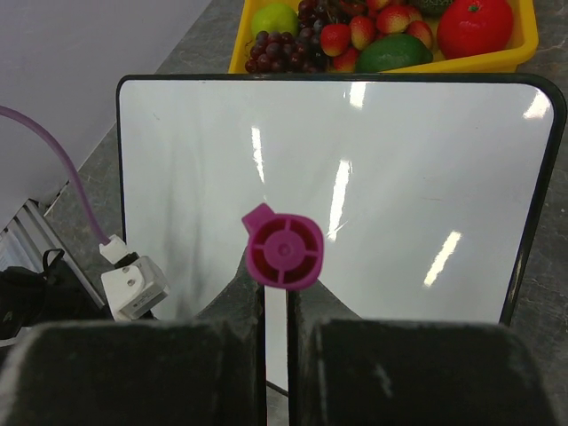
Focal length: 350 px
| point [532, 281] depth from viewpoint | 32 centimetres |
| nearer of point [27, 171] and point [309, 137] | point [309, 137] |
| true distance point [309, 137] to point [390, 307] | 15 centimetres |
